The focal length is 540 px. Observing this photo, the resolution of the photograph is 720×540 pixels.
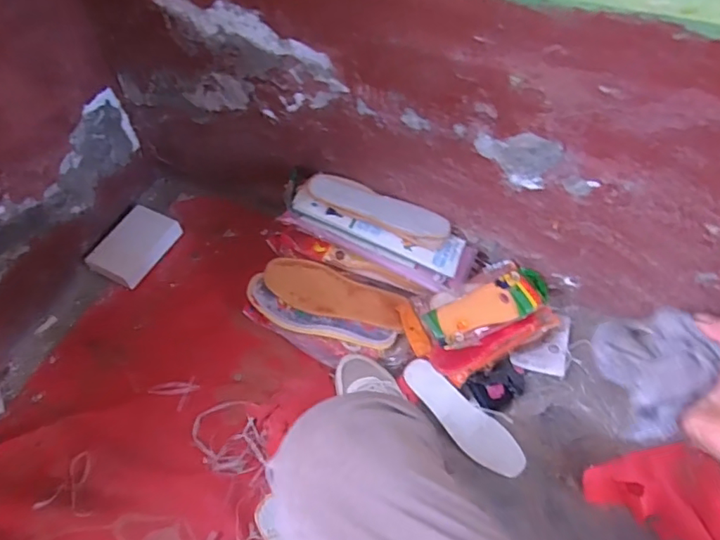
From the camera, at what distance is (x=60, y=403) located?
0.88m

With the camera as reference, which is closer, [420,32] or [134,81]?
[420,32]

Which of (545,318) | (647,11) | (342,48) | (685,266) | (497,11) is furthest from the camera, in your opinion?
(545,318)

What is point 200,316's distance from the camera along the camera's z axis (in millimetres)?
954

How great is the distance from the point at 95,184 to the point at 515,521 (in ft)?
2.95

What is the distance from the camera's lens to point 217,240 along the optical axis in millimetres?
1059

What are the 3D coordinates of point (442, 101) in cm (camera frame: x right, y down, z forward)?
(11.0, -22.5, 71.8)

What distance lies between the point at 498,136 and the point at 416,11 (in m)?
0.20

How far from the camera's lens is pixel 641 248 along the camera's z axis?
783mm

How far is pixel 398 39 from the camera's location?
2.182 feet

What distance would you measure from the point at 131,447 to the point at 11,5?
0.66 m

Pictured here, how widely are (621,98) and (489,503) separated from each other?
1.837 feet

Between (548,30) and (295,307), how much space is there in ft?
1.74

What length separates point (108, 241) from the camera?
1035 mm

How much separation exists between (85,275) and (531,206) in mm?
809

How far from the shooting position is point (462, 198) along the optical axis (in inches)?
33.29

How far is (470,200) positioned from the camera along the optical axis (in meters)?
0.84

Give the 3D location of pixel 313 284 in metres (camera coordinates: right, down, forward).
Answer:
(-0.075, 0.023, 0.876)

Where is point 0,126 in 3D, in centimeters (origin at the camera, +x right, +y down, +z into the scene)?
(-52.2, -20.9, 78.0)

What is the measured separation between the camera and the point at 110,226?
105.4 cm

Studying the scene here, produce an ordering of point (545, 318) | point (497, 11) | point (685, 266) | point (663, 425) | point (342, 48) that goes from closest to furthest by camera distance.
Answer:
1. point (663, 425)
2. point (497, 11)
3. point (342, 48)
4. point (685, 266)
5. point (545, 318)

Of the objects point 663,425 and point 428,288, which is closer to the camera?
point 663,425
